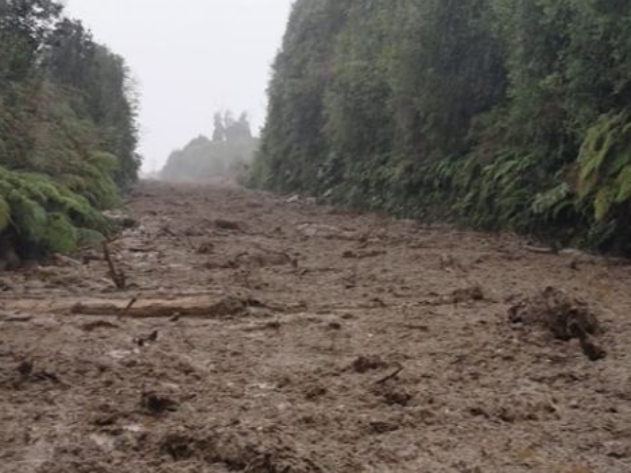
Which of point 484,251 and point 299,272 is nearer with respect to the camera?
point 299,272

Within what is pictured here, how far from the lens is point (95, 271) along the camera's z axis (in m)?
9.29

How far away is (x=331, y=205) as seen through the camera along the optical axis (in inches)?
974

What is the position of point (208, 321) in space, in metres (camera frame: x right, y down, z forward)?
(-0.92, 0.73, 6.58)

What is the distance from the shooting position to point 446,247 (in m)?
12.3

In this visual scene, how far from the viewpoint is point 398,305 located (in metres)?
7.24

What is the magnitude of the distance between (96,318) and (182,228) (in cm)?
879

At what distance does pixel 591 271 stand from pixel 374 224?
27.5ft

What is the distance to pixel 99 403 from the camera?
14.1 feet

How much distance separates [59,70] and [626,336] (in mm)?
18555

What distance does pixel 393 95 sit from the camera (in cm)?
2056

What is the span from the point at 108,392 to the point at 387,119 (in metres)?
19.5

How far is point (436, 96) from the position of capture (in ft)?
58.9

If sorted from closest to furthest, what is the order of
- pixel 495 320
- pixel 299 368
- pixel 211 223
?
pixel 299 368 < pixel 495 320 < pixel 211 223

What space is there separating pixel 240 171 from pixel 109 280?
46.5 m

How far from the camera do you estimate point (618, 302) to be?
7.24 meters

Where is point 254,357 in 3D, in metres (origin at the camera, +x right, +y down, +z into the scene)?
(-0.43, 0.86, 5.39)

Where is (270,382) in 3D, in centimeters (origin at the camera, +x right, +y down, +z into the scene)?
(-28, 91, 476)

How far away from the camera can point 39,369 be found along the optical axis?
4.85 meters

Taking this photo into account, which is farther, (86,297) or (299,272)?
(299,272)

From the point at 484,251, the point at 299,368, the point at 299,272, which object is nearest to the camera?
the point at 299,368

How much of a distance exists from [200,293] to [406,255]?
15.1 ft
